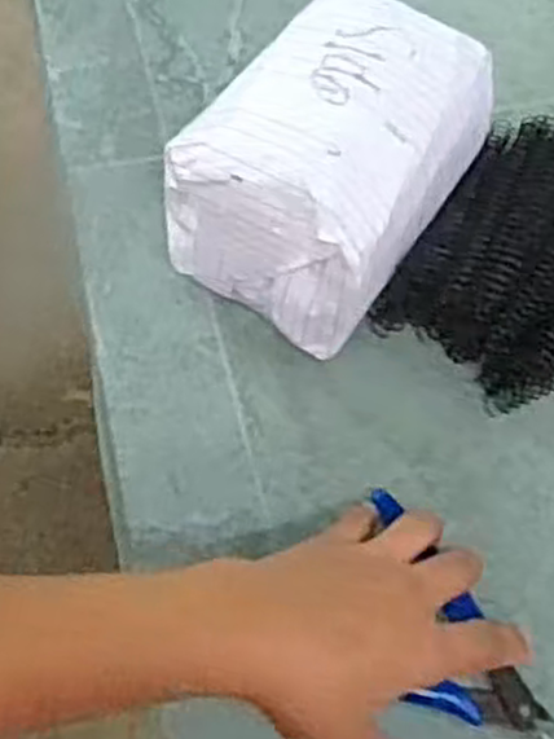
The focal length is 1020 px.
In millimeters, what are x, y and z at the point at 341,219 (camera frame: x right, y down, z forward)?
(30, -71, 474)

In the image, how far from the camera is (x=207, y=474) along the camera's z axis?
1.699 feet

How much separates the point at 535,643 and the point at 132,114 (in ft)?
1.272

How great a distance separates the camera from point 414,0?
2.419 ft

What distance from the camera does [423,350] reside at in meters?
0.554

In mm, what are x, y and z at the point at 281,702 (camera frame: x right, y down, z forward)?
(2, 116, 388)

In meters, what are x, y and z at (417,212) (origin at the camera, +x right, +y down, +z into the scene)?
(0.074, -0.083, 0.531)

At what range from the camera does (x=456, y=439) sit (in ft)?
1.758

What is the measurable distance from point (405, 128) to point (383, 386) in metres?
0.137

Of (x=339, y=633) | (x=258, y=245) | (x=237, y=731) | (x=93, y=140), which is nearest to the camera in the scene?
(x=339, y=633)

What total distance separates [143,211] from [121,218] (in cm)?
1.4

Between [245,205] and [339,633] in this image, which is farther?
[245,205]

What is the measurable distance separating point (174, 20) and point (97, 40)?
5.9 cm

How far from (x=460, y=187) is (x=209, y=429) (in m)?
0.195

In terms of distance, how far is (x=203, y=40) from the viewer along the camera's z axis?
691 millimetres

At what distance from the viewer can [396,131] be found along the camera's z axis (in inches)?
19.75

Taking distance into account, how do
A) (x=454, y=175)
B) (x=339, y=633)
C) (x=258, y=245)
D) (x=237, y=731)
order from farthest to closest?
(x=454, y=175) > (x=258, y=245) > (x=237, y=731) > (x=339, y=633)

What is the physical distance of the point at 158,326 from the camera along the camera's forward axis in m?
0.560

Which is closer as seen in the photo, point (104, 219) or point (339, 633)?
point (339, 633)

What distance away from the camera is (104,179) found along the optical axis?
61.0 cm

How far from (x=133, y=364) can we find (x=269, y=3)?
12.67 inches

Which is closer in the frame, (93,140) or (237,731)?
(237,731)

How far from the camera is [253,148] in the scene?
0.482 metres
